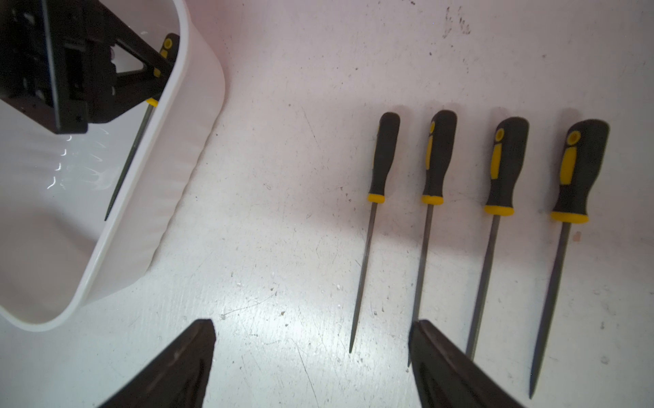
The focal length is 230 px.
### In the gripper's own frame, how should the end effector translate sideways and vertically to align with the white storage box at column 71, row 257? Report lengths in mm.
left by 243 mm; down by 57 mm

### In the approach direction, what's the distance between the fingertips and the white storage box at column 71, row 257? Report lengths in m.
roughly 0.11 m

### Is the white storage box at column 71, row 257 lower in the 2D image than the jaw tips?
no

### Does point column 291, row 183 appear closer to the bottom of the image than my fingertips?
no

